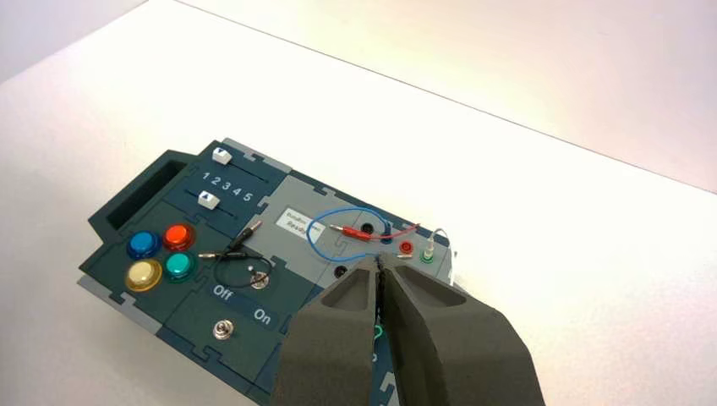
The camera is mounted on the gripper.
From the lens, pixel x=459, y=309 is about 0.086 m away.
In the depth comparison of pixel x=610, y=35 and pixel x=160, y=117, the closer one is pixel x=610, y=35.
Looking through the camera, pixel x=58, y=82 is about 0.627 m away.
